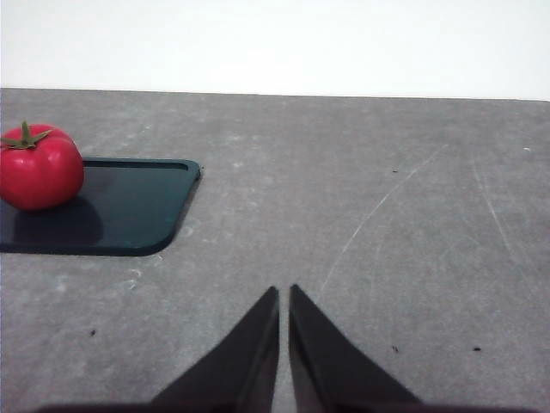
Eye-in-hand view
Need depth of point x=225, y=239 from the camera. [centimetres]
33.8cm or so.
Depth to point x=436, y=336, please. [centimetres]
Looks like 25.5cm.
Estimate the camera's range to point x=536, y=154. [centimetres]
About 50.2cm from the camera.
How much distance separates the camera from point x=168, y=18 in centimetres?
The depth is 62.7cm.
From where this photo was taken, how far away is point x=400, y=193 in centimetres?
41.2cm or so.
